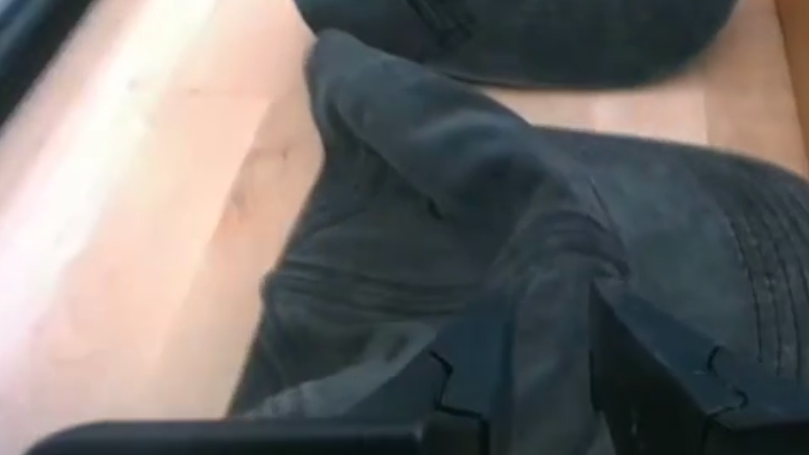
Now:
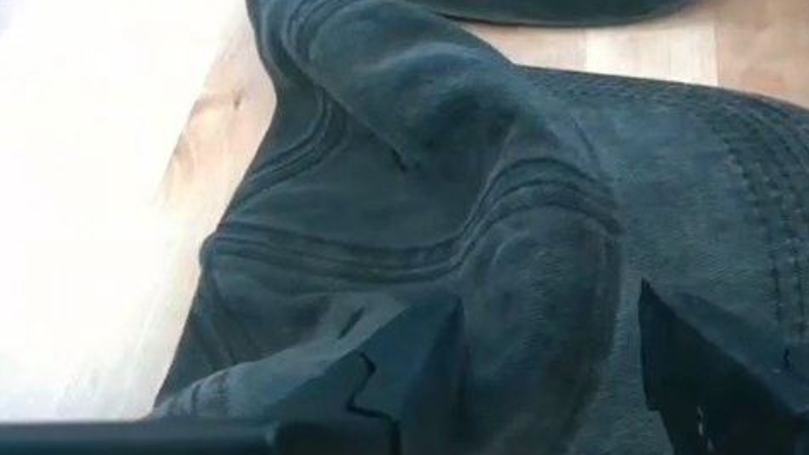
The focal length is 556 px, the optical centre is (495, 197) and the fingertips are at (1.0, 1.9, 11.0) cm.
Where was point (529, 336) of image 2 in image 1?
[558, 358]
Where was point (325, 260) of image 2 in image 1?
[372, 296]
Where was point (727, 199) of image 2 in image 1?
[717, 246]
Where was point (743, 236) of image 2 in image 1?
[730, 277]
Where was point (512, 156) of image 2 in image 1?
[539, 209]
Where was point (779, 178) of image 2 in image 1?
[759, 229]
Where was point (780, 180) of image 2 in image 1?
[761, 230]
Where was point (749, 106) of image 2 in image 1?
[736, 166]
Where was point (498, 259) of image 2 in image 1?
[531, 295]
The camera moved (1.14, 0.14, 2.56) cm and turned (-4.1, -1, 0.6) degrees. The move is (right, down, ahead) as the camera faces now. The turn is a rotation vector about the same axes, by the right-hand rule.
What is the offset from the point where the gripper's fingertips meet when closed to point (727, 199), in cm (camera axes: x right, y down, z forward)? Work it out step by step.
Match in image 1: (717, 246)
Lens distortion: small
Without the rotation = (717, 246) rotated by (4.1, 1, -0.6) degrees = (728, 204)
Parallax in y = 204 - 199 = 5 px, too small to triangulate
Depth by eye ≈ 12.2 cm
Right of the camera = (x - centre x) * depth / focal length = (727 - 495) * 12.2 / 556 = 5.1 cm
Down from the camera = (y - centre y) * depth / focal length = (199 - 197) * 12.2 / 556 = 0.0 cm
From the fingertips = (right, down, depth) - fingertips = (5.1, 0.0, 12.2) - (1.0, 1.9, 11.0) = (4.1, -1.9, 1.2) cm
If I closed now, would that point be between the fingertips? no
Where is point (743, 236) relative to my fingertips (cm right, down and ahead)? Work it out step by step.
Match in image 1: (730, 277)
Lens distortion: small
Without the rotation = (730, 277) rotated by (4.1, 1, -0.6) degrees = (740, 235)
Parallax in x = 740 - 743 = -3 px, too small to triangulate
Depth by eye ≈ 11.8 cm
Right of the camera = (x - centre x) * depth / focal length = (743 - 495) * 11.8 / 556 = 5.3 cm
Down from the camera = (y - centre y) * depth / focal length = (236 - 197) * 11.8 / 556 = 0.8 cm
From the fingertips = (right, down, depth) - fingertips = (5.3, 0.8, 11.8) - (1.0, 1.9, 11.0) = (4.3, -1.1, 0.8) cm
If I closed now, would that point be between the fingertips? maybe
